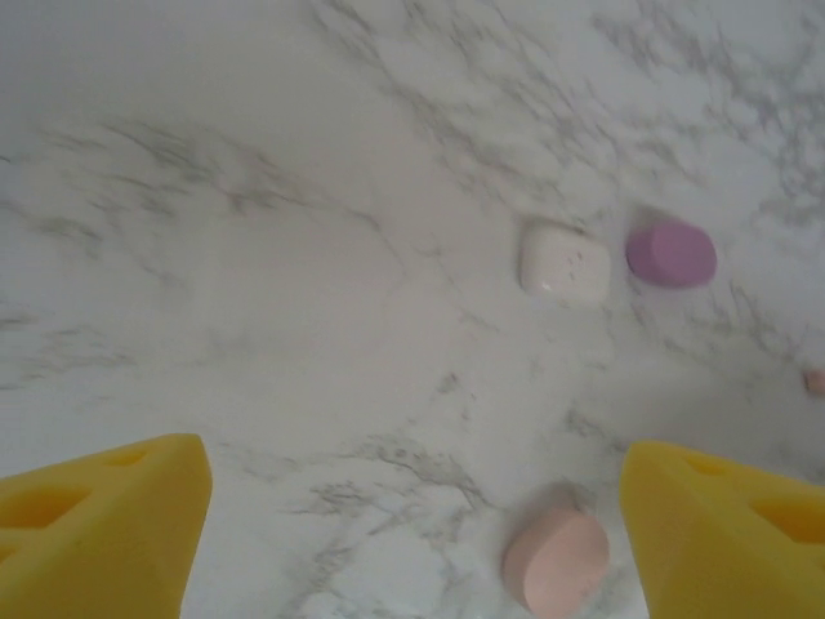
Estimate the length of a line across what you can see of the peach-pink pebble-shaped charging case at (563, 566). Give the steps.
Actual size ≈ 4.5 cm
Edges: (526, 529), (590, 593)
Size in pixels = sqrt((590 - 526)^2 + (593 - 529)^2) = 91 px
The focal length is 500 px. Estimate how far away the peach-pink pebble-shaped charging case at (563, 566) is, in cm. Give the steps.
Depth = focal length * actual size / size in pixels = 500 * 4.5 / 91 = 24.7 cm
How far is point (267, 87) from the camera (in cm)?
25.2
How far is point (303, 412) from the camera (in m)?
0.240
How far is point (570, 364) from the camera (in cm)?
30.4
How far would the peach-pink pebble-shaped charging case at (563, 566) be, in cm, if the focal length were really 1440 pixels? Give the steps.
Depth = focal length * actual size / size in pixels = 1440 * 4.5 / 91 = 71.2 cm
